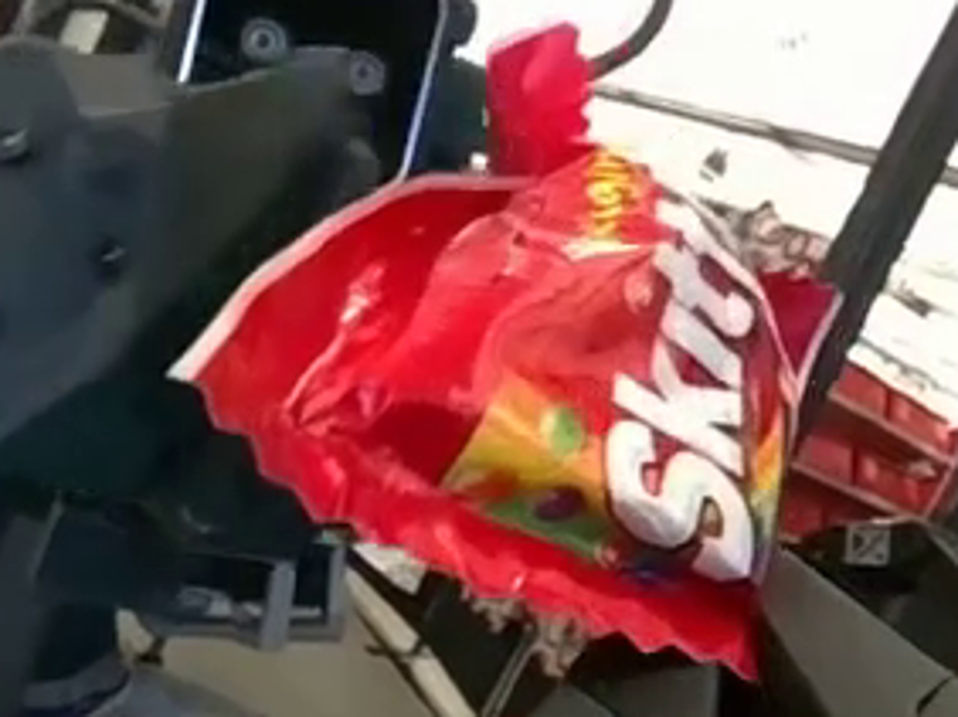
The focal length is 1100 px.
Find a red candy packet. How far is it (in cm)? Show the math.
Location: (504, 361)
Opposite edges: (368, 201), (752, 590)
Span in the image = √((752 - 368)² + (590 - 201)²) = 547 px
Real span ≈ 4.8 cm
Depth = focal length × real span / span in the image = 1100 × 4.8 / 547 = 9.7 cm
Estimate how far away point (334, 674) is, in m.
2.978
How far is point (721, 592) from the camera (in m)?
0.090
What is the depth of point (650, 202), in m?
0.101
